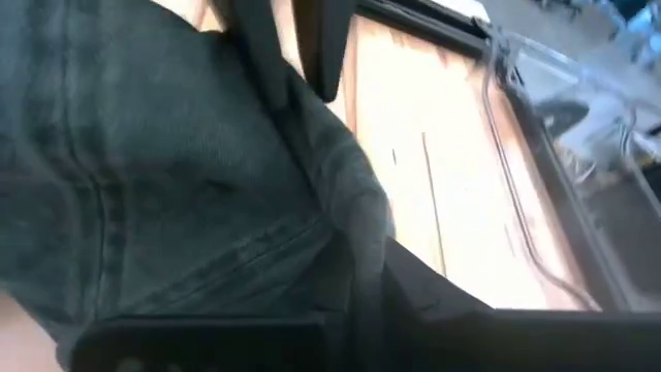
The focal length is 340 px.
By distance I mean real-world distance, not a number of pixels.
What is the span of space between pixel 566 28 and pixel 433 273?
13.595 feet

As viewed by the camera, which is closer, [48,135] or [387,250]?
[387,250]

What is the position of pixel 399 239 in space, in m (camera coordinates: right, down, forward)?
(0.056, 0.040, 0.262)

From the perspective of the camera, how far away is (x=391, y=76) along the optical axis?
1.213ft

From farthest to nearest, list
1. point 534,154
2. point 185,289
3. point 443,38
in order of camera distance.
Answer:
1. point 443,38
2. point 534,154
3. point 185,289

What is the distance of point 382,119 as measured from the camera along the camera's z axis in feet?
1.073

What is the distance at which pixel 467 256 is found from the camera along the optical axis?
27.9cm

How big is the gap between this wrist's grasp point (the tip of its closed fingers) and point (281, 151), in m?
0.043

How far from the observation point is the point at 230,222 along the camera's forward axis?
4.68 inches

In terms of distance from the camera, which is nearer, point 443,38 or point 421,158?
point 421,158

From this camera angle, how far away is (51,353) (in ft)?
0.501

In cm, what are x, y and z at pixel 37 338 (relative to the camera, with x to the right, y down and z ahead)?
(-13.4, 6.9, 15.4)

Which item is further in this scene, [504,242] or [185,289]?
[504,242]

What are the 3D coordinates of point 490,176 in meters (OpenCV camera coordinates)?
(0.169, -0.012, 0.346)

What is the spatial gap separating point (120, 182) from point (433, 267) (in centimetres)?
22.1

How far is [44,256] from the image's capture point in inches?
4.73

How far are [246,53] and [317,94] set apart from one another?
0.022 m

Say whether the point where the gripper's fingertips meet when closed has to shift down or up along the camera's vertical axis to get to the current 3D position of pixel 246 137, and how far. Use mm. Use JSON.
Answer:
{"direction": "up", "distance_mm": 36}

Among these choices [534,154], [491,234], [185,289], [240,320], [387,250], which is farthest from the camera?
[534,154]

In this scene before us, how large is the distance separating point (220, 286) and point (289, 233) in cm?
3.0

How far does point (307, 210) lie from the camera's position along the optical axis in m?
0.117

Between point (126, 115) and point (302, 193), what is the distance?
0.069 meters

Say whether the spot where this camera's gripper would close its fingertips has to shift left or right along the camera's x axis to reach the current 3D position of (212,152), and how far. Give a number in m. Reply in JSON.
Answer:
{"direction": "left", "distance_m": 0.051}

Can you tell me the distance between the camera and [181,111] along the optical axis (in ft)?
0.393

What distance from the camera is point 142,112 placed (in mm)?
120

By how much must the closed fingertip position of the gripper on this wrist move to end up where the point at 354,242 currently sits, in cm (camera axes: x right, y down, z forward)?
(-0.3, -0.4, -1.8)

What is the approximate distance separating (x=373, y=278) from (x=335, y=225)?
0.028 m
